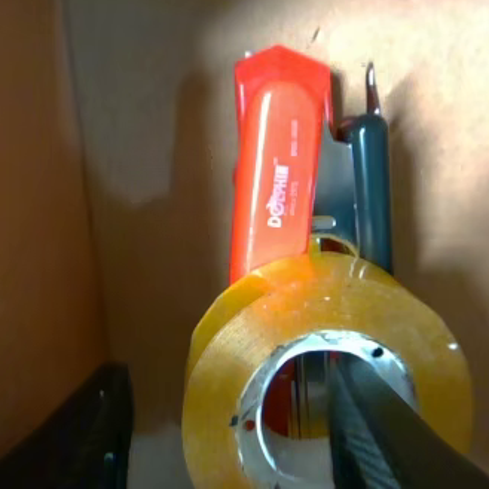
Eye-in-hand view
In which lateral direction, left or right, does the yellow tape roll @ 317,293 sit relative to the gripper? Right.
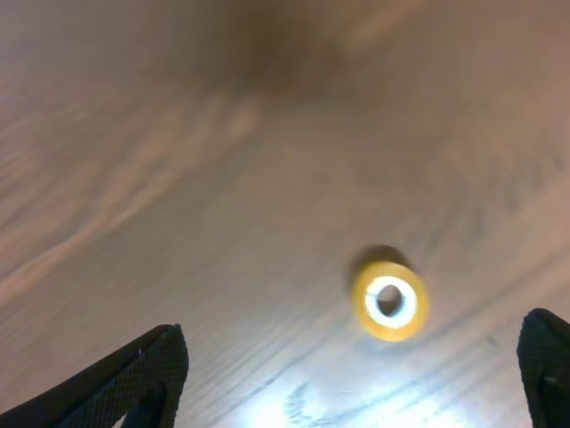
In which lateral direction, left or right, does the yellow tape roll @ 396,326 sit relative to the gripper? Right.
